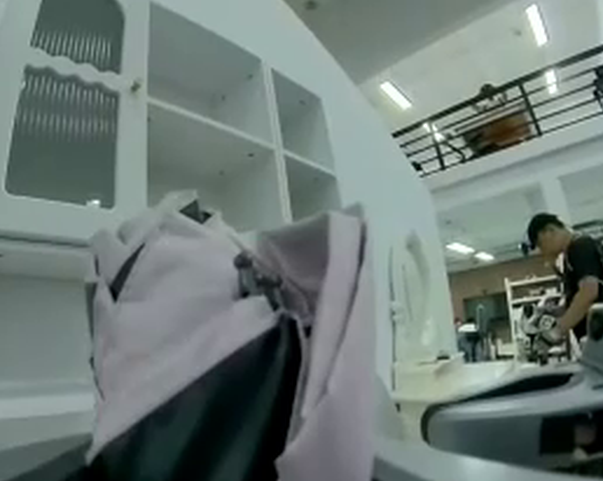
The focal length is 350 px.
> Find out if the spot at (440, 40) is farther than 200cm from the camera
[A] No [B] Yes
B
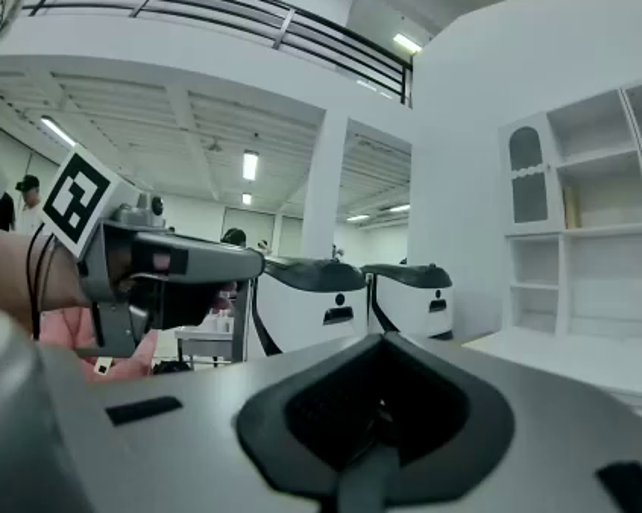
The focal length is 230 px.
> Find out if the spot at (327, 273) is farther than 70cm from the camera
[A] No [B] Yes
B
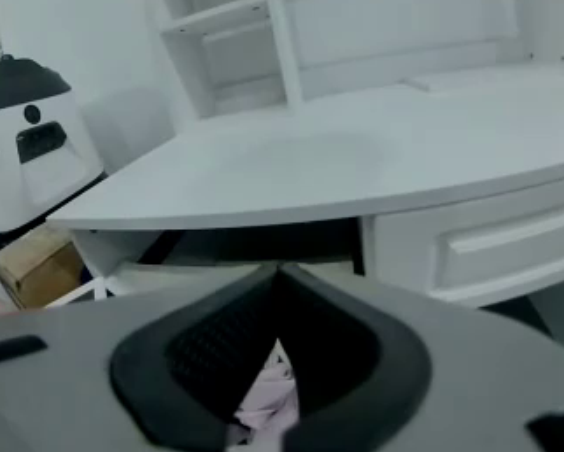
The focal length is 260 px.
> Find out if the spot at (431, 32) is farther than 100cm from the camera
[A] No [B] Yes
A
